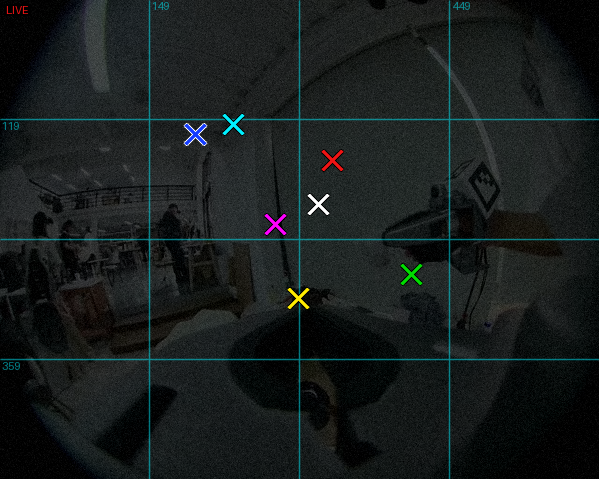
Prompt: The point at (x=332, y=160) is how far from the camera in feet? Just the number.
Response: 3.3

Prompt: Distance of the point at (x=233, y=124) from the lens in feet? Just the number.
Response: 5.3

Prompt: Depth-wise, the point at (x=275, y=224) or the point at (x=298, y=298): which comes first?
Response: point at (x=298, y=298)

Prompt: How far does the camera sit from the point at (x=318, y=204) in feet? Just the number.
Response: 3.8

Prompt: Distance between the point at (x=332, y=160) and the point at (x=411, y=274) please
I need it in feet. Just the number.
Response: 3.2

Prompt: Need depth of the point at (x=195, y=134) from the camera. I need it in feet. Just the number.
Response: 5.5

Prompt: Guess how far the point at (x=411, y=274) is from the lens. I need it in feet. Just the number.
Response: 2.3

